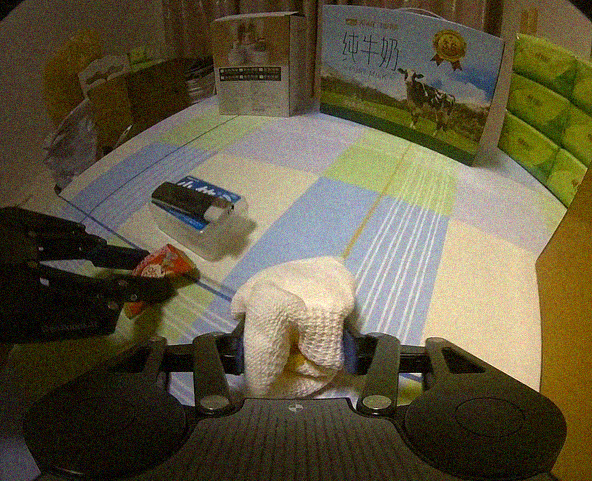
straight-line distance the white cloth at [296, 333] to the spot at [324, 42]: 42.9 cm.
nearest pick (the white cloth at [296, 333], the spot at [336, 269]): The white cloth at [296, 333].
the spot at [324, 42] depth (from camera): 33.7 cm.
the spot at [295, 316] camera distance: 11.3 cm.
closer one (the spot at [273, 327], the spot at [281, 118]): The spot at [273, 327].
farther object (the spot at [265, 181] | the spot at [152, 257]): The spot at [265, 181].
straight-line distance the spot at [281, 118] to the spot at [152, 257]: 32.7 cm.
